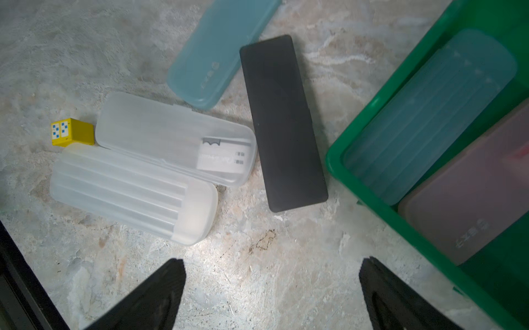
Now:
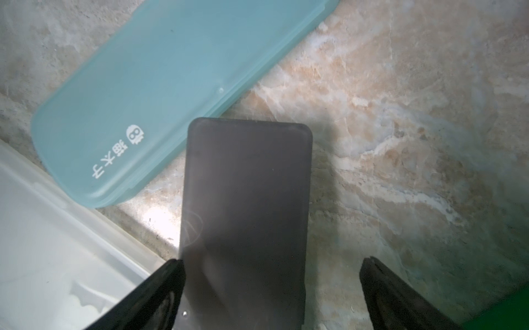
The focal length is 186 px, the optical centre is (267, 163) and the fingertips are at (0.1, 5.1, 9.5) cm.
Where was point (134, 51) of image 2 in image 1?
[207, 30]
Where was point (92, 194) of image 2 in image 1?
[202, 98]
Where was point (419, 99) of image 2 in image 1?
[337, 16]
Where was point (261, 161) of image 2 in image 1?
[273, 53]
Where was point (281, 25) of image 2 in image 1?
[265, 4]
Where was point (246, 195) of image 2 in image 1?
[270, 68]
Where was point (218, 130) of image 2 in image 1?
[252, 46]
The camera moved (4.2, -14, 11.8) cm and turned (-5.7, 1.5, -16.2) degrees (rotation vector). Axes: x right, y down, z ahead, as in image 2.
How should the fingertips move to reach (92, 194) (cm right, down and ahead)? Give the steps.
Same point in image 1: (202, 98)
Lens distortion: small, but non-square pixels can throw off triangulation
Depth ≈ 11.3 cm
Right of the camera = (x − centre x) × depth / focal length = (92 − 267) × 11.3 / 186 = -10.6 cm
Down from the camera = (y − centre y) × depth / focal length = (194 − 163) × 11.3 / 186 = 1.9 cm
Offset = (right, down, depth) − fingertips = (-10.6, 1.9, 11.3) − (0.1, 5.1, 9.5) = (-10.7, -3.2, 1.8) cm
Between the fingers? no
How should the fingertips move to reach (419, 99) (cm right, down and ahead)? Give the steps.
Same point in image 1: (337, 16)
Lens distortion: small, but non-square pixels can throw off triangulation
Depth ≈ 12.0 cm
Right of the camera ≈ 9.8 cm
Down from the camera ≈ -3.8 cm
Offset = (right, down, depth) − fingertips = (9.8, -3.8, 12.0) − (0.1, 5.1, 9.5) = (9.7, -8.9, 2.5) cm
Between the fingers? no
